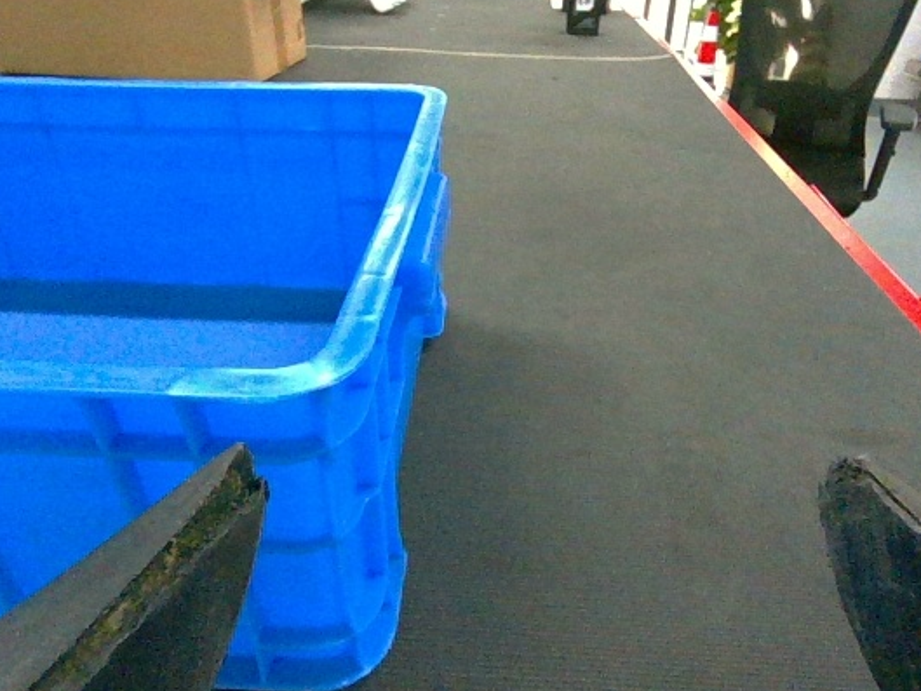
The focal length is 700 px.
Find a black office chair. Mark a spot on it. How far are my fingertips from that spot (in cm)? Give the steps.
Where the fingertips would meet: pixel (546, 468), depth ≈ 10.1 cm
Black office chair: pixel (819, 35), depth ≈ 203.9 cm
Ahead = object depth - fingertip depth = 203.9 - 10.1 = 193.8 cm
Right of the fingertips ≈ 97.6 cm
Down from the fingertips ≈ -83.6 cm
Straight-line distance = √(ahead² + right² + down²) = √(193.8² + 97.6² + (-83.6)²) = 232.5 cm
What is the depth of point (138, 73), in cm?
113.5
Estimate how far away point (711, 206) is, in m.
0.78
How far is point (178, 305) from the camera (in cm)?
52.0
